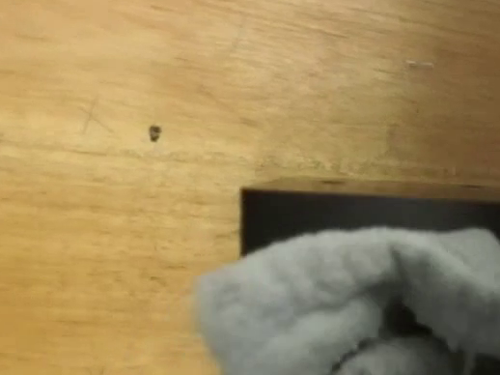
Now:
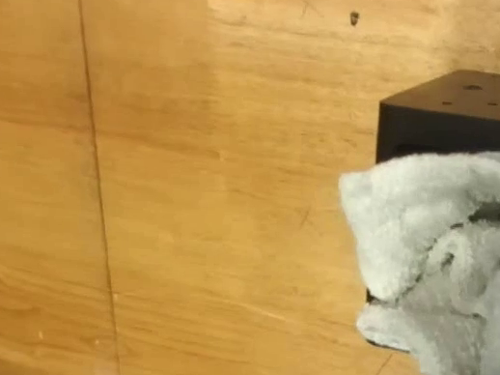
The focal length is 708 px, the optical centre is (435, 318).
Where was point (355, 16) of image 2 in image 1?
[156, 131]
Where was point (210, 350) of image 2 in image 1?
out of view
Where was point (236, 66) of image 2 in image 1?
out of view
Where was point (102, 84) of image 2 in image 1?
out of view
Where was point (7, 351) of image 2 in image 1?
out of view
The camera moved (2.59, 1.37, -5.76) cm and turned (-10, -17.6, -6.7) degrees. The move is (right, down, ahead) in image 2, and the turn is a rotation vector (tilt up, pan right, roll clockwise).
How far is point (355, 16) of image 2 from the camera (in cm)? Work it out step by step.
In image 1: (156, 131)
Lens distortion: small
Corrected for the turn = (156, 131) rotated by (10, 17.6, 6.7) degrees = (407, -11)
Parallax in x = 407 - 355 = 52 px
Pixels from centre = 407 - 435 = -28 px
Depth = (focal length * move right - pixels from centre * move ahead) / parallax = (708 * 2.59 - (-28) * (-5.76)) / 52 = (1833.72 - 161.28) / 52 = 1672.44 / 52 = 32.2 cm
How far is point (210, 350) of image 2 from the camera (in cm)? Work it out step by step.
In image 1: out of view, so can't triangulate
Depth by eye: about 41.6 cm
